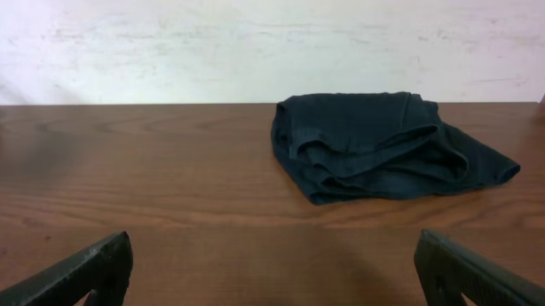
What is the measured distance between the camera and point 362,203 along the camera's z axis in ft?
1.150

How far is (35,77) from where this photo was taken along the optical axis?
1.944 feet

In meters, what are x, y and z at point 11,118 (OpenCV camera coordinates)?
(-0.516, -0.069, 0.563)

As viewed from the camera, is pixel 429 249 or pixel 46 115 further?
pixel 46 115

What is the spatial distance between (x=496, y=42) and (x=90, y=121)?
791 millimetres

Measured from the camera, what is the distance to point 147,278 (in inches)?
10.54

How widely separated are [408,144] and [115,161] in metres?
0.420

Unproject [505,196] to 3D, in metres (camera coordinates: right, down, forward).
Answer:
(0.290, 0.054, 0.356)

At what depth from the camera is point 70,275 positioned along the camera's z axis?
0.227ft

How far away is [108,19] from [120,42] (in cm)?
4.1

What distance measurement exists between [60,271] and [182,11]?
1.803 feet

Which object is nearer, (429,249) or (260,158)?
(429,249)

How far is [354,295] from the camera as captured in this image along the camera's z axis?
25.3cm

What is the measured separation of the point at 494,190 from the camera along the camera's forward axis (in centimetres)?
36.8

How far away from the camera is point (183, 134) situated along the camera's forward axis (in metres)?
0.501

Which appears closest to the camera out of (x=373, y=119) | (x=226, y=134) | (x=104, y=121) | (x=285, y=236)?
(x=285, y=236)

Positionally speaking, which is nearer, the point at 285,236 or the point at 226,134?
the point at 285,236

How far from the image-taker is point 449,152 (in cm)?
35.9

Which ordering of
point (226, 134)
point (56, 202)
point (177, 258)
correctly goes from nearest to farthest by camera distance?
point (177, 258)
point (56, 202)
point (226, 134)

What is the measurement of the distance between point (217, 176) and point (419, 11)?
462 millimetres

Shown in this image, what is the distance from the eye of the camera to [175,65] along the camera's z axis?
22.56 inches

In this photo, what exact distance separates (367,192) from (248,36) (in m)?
0.367

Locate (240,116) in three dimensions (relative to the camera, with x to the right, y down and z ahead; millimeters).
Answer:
(-61, -70, 557)
